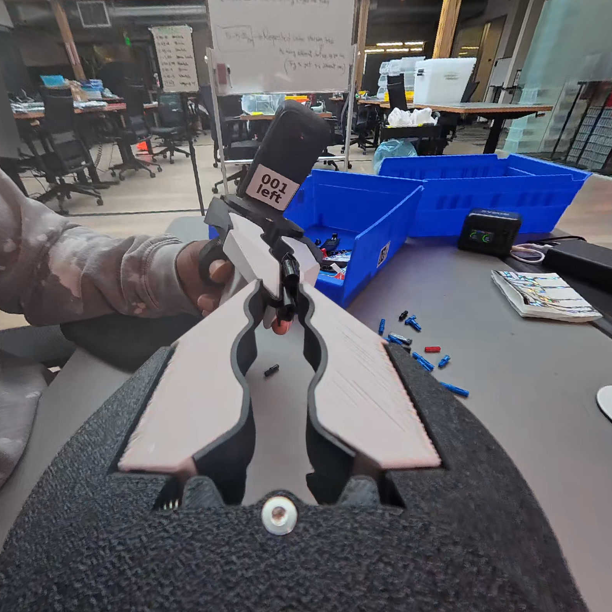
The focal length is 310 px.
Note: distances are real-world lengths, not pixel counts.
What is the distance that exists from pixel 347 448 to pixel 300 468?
0.182m

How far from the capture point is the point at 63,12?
4831 millimetres

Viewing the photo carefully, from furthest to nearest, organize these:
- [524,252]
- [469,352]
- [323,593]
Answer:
[524,252] → [469,352] → [323,593]

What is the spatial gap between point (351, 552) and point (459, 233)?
2.094ft

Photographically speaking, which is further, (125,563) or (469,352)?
(469,352)

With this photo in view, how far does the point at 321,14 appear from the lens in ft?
6.389

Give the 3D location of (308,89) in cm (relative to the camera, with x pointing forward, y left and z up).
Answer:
(215.8, -0.6, 145.4)

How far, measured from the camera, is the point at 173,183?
12.485 feet

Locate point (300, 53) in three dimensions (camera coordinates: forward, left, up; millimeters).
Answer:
(2038, 41, 1600)

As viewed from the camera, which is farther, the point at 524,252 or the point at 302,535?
the point at 524,252

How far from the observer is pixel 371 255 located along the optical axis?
0.399m

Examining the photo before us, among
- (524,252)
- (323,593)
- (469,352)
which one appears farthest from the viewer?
(524,252)

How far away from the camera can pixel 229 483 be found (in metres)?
0.210

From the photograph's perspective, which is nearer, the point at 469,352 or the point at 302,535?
the point at 302,535

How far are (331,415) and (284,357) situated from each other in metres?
0.252

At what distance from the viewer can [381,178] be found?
552mm

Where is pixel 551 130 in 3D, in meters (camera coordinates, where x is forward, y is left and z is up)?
(4.832, -3.486, 2.495)

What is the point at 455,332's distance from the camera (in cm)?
36.1

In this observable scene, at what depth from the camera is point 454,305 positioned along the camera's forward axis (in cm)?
40.6

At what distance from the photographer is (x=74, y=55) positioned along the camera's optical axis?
483.1 cm

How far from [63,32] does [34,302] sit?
7.203 m

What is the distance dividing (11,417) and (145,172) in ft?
16.124

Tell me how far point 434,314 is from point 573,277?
0.240 meters
